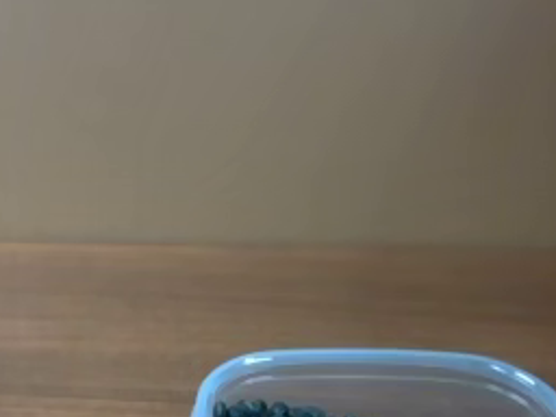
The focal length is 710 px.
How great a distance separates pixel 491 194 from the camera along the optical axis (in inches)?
25.19

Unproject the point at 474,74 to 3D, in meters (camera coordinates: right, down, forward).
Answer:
(0.155, -0.106, 0.602)

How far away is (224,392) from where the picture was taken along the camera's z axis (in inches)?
12.35

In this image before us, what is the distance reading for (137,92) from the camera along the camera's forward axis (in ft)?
1.931

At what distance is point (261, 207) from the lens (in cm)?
63.3

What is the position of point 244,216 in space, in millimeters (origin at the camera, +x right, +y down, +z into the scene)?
(-32, 7, 634)

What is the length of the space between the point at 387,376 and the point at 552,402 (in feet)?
0.232

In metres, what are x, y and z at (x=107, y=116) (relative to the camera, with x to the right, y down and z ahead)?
(-0.146, -0.078, 0.594)

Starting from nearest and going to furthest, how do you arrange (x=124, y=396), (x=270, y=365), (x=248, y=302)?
(x=270, y=365) → (x=124, y=396) → (x=248, y=302)

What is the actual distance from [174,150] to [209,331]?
0.604 feet

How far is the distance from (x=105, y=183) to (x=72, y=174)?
0.030m

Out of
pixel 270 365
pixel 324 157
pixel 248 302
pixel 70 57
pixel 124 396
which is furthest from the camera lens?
pixel 324 157

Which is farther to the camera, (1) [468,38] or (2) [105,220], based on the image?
(2) [105,220]

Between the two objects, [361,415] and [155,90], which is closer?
[361,415]

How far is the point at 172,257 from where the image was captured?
0.605 m

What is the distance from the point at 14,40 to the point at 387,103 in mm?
312

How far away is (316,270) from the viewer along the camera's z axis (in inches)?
23.23

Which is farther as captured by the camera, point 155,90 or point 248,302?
point 155,90

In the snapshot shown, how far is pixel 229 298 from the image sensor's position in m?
0.538

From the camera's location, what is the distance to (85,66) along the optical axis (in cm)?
57.7

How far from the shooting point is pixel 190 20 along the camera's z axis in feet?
1.872

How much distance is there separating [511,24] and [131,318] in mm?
372
